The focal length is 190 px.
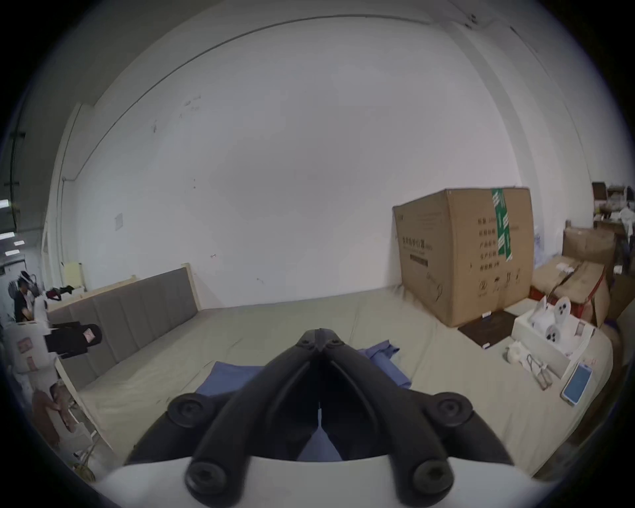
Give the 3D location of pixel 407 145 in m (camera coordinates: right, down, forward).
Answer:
(0.605, -0.728, 1.029)

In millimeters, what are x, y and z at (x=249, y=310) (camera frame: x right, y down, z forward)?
(-441, 367, 1135)

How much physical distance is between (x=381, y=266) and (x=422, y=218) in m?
0.486

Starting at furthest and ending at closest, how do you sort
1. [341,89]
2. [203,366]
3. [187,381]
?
[341,89] → [203,366] → [187,381]

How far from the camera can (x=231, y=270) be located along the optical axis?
1.231 m

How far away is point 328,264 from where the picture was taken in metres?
1.176

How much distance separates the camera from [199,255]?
123.8 centimetres

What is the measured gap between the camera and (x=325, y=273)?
118.3 cm

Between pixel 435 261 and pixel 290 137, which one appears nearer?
pixel 435 261

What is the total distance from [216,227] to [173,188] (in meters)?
0.590

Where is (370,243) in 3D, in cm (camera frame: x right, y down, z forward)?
(33.5, -6.5, 114.2)

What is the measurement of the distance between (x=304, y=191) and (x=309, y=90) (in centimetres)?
80.7

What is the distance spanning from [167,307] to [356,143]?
1.626m

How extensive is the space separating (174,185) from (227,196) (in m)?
0.581

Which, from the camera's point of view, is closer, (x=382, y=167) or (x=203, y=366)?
(x=203, y=366)

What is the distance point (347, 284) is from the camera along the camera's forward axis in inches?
46.53

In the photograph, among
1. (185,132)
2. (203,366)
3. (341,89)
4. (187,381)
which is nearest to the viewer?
(187,381)

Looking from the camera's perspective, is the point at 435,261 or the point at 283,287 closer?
the point at 435,261

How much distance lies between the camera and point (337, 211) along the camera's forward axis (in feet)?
3.714

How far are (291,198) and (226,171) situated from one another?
535 mm

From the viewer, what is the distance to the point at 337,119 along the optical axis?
1.047 meters

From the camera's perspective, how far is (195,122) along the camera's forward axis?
1.112 metres

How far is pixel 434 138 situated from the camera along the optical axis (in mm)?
995
